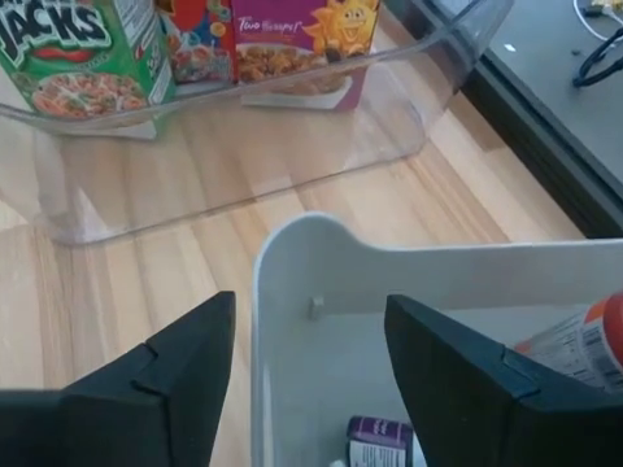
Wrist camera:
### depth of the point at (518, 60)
About 164.4 centimetres

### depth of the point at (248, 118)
About 16.9 centimetres

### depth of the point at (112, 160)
About 15.8 centimetres

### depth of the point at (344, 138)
About 20.7 centimetres

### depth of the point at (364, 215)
About 22.5 centimetres

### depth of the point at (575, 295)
About 19.6 centimetres

